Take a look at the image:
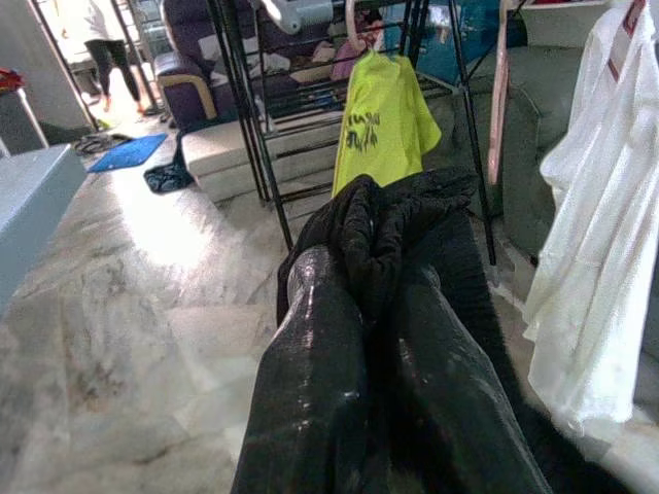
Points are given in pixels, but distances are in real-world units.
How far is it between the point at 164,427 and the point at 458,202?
3.265 ft

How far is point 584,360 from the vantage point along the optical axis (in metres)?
0.61

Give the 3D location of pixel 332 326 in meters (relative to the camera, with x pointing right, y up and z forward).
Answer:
(0.000, -0.012, 0.062)

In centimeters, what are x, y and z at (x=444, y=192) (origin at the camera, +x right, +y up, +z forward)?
(2.8, 1.3, 10.4)

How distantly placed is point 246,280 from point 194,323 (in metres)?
0.20

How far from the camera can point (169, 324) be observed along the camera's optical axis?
117.3 centimetres

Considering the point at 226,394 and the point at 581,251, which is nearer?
the point at 581,251

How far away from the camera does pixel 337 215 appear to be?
0.09 meters

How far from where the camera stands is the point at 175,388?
3.259 feet

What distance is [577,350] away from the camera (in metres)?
0.63

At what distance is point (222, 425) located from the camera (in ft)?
2.96

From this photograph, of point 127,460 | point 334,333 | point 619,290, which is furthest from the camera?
point 127,460

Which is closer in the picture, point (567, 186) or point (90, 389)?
point (567, 186)

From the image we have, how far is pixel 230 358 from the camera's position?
1.05 meters

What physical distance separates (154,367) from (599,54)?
113.4cm

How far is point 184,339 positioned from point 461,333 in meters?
1.16

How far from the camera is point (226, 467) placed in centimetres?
82.6

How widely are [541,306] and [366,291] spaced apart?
2.306 feet

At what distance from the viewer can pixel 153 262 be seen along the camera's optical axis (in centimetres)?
143.0

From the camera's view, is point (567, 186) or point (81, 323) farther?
point (81, 323)

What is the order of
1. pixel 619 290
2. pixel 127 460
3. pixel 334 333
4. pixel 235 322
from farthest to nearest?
pixel 235 322
pixel 127 460
pixel 619 290
pixel 334 333

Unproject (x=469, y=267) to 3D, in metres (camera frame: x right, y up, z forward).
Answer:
(0.033, -0.005, 0.102)

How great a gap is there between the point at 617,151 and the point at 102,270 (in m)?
1.48
